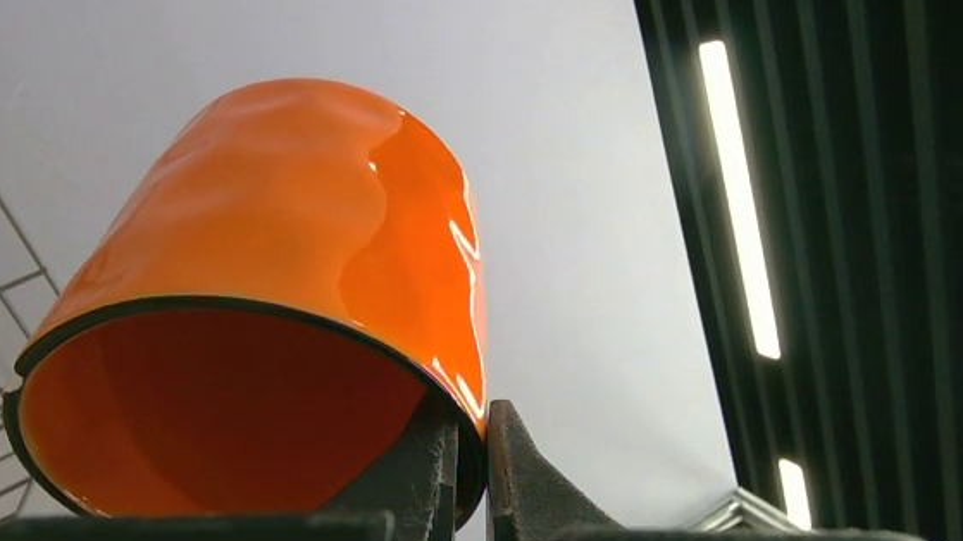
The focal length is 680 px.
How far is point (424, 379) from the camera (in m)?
0.116
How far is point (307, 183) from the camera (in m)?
0.128
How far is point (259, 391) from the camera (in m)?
0.175
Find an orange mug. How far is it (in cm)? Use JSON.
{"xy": [254, 333], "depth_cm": 17.8}
